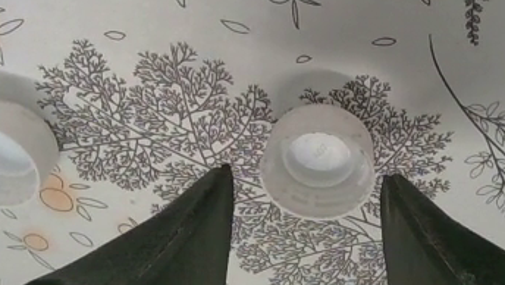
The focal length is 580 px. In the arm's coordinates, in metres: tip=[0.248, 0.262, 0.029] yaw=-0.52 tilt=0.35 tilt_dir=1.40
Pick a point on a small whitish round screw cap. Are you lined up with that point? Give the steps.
Small whitish round screw cap: pixel (317, 165)
Spot straight below the gripper: (312, 151)
Gap right in the picture ~ 0.001 m
Gap up in the picture ~ -0.005 m
Picture right, in the arm's axes = (cos(yaw), sin(yaw)) = (cos(-0.52), sin(-0.52)) = (0.868, -0.497)
Picture up, in the arm's axes = (-sin(yaw), cos(yaw)) = (0.497, 0.868)
Move = gap right * picture right + gap up * picture up = 0.001 * (0.868, -0.497) + (-0.005) * (0.497, 0.868) = (-0.002, -0.005) m
Target = tip + move = (0.248, 0.262) + (-0.002, -0.005) = (0.246, 0.257) m
Distance to move = sqrt((-0.002)**2 + (-0.005)**2) = 0.005 m
Lined up (within 0.02 m)? 0.005 < 0.02, so yes
